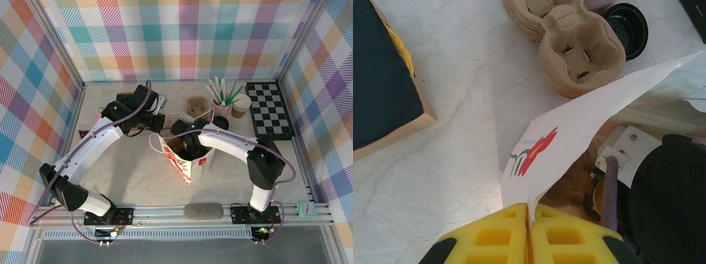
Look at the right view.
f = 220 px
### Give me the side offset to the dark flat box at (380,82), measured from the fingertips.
The horizontal offset in the image from the tool tip to the dark flat box at (380,82) is 8 inches to the left.

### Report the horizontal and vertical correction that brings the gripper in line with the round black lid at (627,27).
The sideways and vertical offset from the gripper's axis to the round black lid at (627,27) is 7 inches to the right and 3 inches up.

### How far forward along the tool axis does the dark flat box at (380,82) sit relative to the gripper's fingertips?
Only counting the approach direction, the dark flat box at (380,82) is forward of the fingertip plane by 9 inches.

